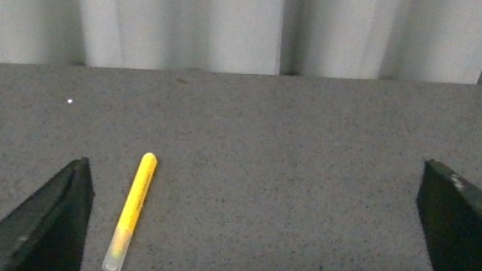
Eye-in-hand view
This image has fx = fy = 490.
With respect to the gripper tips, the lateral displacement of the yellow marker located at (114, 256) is 8 cm to the left.
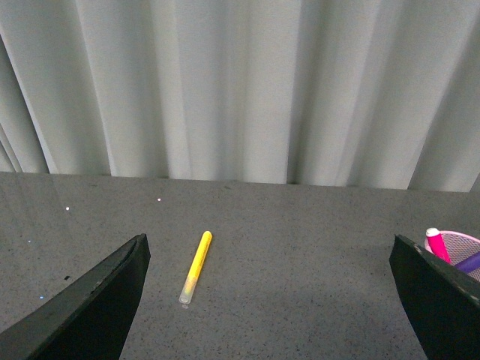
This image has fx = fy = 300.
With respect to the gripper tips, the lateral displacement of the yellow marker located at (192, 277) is 8 cm to the left.
